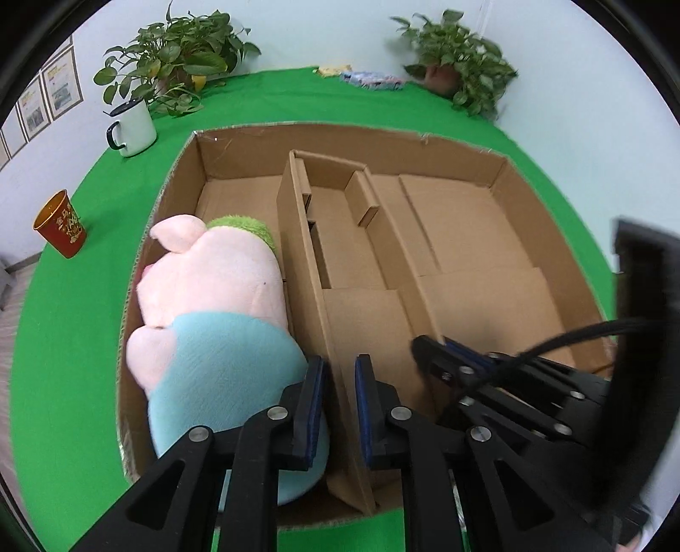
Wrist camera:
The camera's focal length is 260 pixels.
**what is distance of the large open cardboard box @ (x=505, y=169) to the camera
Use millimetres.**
323 mm from the camera.

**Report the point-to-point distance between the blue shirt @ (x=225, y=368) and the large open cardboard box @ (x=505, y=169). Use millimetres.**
My estimate is 445 mm.

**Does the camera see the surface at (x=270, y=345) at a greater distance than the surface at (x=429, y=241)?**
no

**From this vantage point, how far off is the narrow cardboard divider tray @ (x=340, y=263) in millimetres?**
Estimated at 225 mm.

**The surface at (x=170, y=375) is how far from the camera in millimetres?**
It's 102 mm away.

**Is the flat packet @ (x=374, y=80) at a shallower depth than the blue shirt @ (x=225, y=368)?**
no

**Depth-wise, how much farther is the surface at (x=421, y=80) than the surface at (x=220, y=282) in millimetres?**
About 640 mm further away.

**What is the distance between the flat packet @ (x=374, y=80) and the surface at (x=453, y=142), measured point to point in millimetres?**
Straight line: 533 mm.

